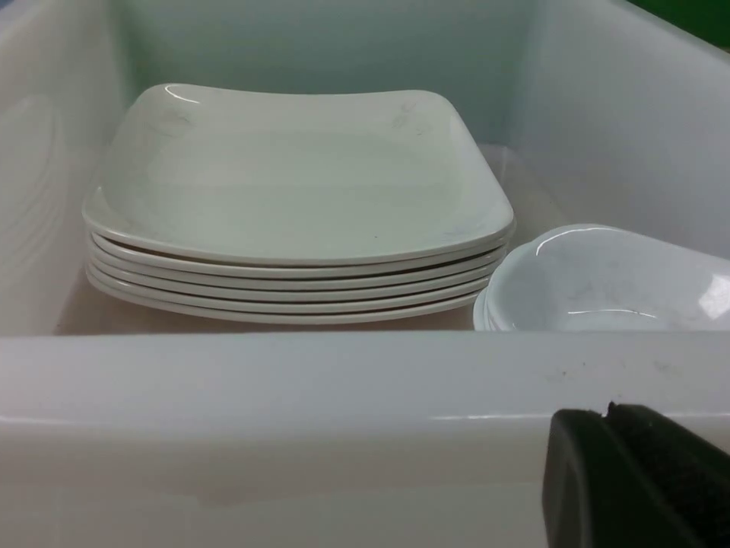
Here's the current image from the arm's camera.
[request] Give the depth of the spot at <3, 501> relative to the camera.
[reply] approx. 13.7 centimeters
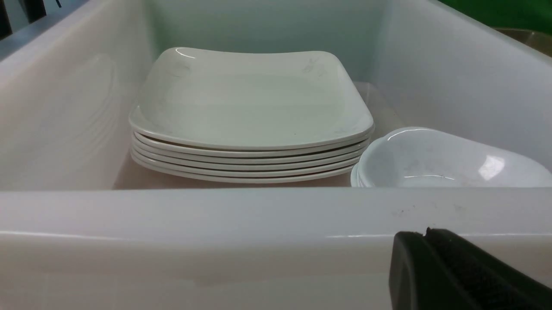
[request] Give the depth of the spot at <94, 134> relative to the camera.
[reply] approx. 33.5 centimeters
